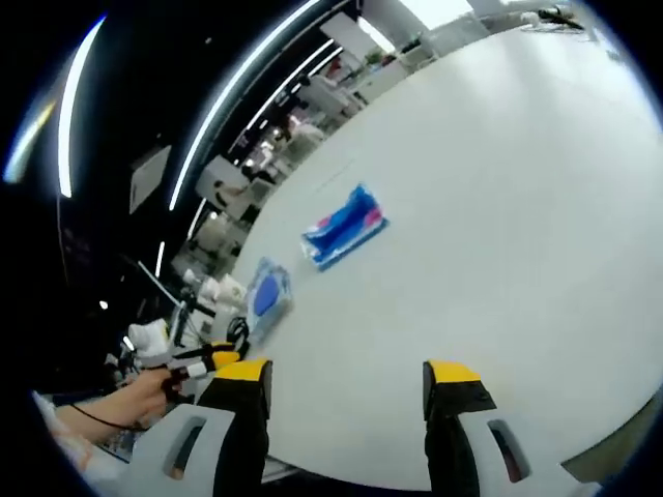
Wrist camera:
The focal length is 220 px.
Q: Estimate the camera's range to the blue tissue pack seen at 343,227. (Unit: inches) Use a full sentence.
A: Relative to the camera, the blue tissue pack seen at 343,227 sits at a depth of 12.3 inches.
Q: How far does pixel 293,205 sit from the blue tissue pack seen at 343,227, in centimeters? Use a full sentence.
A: The straight-line distance between the blue tissue pack seen at 343,227 and pixel 293,205 is 40.6 centimeters.
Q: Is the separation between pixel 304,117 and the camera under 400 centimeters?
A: Yep
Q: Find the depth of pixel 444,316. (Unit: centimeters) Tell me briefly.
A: From the lens, pixel 444,316 is about 14.9 centimeters away.
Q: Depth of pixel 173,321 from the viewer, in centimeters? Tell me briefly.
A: The distance between the lens and pixel 173,321 is 62.6 centimeters.
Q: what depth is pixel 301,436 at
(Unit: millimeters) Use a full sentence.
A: The estimated depth of pixel 301,436 from the camera is 170 millimeters.
